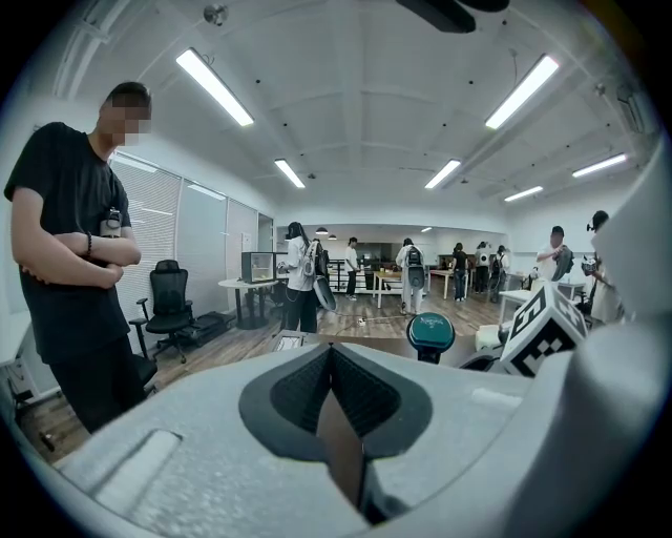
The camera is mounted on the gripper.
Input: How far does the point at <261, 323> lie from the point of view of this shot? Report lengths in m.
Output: 2.59
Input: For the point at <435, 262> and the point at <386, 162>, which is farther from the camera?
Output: point at <435, 262>
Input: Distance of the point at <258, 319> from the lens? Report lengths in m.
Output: 2.69
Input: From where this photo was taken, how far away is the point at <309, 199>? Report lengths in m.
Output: 4.77
